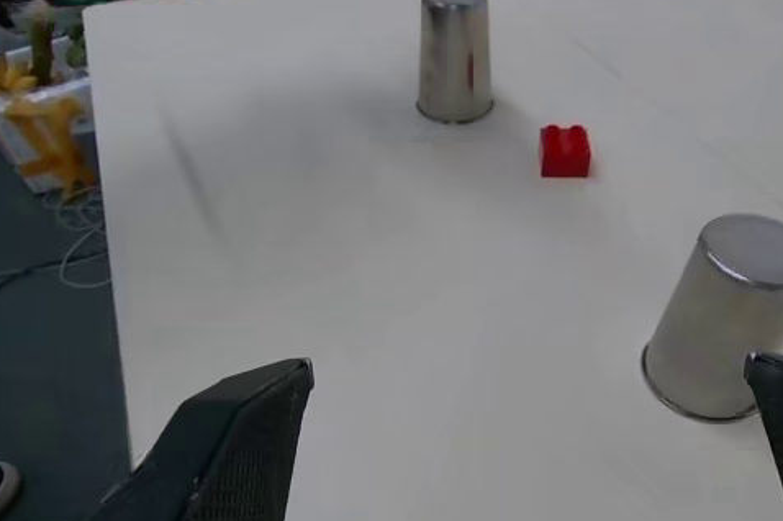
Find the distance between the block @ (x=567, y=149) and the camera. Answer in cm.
41.3 centimetres

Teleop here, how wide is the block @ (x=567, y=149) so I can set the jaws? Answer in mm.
32 millimetres

